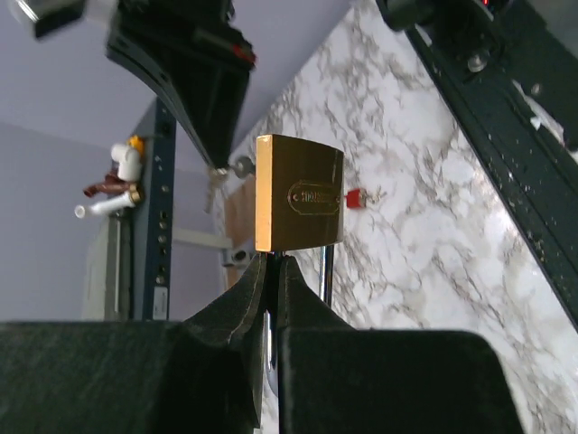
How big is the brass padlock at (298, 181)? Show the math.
True span ≈ 4.5 cm
Opposite edges: (298, 249), (299, 140)
Span in pixels = √((299 - 298)² + (249 - 140)²) = 109 px
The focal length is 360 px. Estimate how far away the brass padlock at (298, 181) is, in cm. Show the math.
Depth = focal length · true span / span in pixels = 360 · 4.5 / 109 = 14.9 cm
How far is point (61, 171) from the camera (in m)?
0.87
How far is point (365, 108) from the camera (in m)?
0.67
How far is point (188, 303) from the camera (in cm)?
90.1
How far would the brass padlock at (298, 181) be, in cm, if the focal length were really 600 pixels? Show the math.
Depth = focal length · true span / span in pixels = 600 · 4.5 / 109 = 24.8 cm
